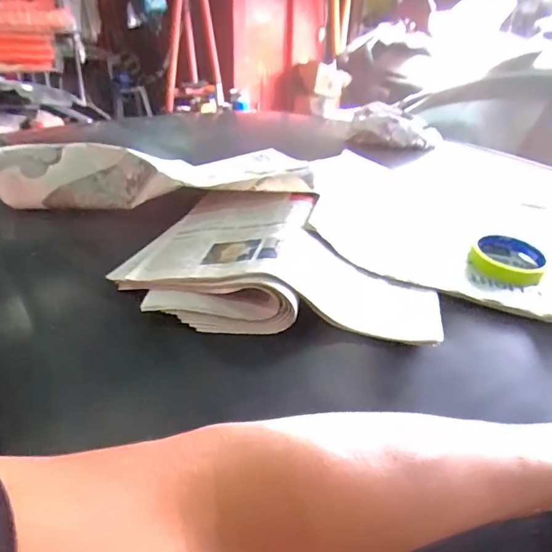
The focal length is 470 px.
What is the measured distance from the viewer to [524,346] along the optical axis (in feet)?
1.467

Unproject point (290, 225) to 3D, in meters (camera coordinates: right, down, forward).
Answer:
(0.015, -0.054, 0.499)

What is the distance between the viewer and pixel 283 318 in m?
0.420

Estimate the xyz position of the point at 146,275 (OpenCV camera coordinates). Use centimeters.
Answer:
(-12.8, 0.0, 46.3)

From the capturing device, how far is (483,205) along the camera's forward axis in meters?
0.887

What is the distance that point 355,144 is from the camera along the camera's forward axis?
95.2cm

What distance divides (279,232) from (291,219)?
0.031 m

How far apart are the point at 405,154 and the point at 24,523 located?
930 millimetres

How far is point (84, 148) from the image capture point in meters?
0.661

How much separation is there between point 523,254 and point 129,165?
1.661ft

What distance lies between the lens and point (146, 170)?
600 millimetres

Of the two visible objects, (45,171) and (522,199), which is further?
(522,199)

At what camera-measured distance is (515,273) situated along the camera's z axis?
52.8 centimetres

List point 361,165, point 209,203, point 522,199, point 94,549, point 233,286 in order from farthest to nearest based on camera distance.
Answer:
point 522,199 > point 361,165 > point 209,203 > point 233,286 > point 94,549

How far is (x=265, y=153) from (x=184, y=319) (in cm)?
51.2

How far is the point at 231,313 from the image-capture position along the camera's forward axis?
42.5 cm

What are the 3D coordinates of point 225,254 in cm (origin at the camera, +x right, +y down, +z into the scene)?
(-5.0, -2.2, 46.3)

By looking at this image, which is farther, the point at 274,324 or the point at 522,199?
the point at 522,199

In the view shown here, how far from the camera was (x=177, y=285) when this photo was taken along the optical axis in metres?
0.445

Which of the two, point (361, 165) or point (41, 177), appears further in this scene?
point (361, 165)

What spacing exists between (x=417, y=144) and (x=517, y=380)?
637mm

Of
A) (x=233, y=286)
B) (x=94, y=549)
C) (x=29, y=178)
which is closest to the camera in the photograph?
(x=94, y=549)

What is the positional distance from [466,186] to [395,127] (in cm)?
18.0
